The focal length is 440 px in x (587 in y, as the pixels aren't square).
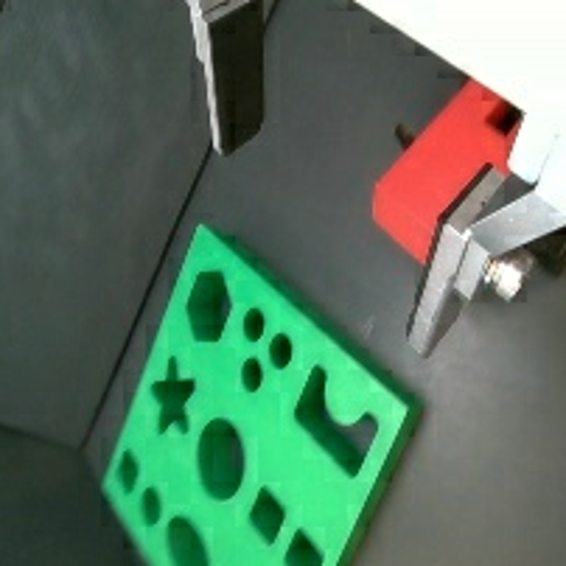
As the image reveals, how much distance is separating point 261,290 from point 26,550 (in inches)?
12.48

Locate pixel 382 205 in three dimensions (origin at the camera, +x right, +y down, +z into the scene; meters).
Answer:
(0.060, -0.035, 0.266)

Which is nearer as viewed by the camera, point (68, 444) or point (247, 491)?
point (247, 491)

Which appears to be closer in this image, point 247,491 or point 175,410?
point 247,491

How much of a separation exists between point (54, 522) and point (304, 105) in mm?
419

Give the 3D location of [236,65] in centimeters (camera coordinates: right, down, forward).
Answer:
(-1.6, -5.6, 15.3)

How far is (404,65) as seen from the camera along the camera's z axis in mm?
380

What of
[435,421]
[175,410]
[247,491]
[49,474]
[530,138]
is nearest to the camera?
[530,138]

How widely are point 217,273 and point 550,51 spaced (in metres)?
0.36

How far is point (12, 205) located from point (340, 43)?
35.0cm

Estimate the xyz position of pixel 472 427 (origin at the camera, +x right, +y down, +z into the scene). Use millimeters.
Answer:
(143, 82, 323)

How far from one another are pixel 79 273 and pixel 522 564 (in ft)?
1.51

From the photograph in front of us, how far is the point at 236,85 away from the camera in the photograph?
156 millimetres

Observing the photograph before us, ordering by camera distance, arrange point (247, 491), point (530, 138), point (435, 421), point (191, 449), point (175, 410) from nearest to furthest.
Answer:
point (530, 138)
point (435, 421)
point (247, 491)
point (191, 449)
point (175, 410)

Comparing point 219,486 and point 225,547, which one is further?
point 219,486

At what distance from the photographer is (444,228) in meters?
0.10

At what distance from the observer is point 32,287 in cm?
47.9

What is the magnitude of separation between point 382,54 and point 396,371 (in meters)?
0.21

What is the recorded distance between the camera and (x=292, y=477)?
0.34m

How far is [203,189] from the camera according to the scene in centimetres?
48.2

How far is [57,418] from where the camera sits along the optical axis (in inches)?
20.62

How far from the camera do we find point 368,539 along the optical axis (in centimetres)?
35.4

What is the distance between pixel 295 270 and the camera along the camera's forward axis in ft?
1.36
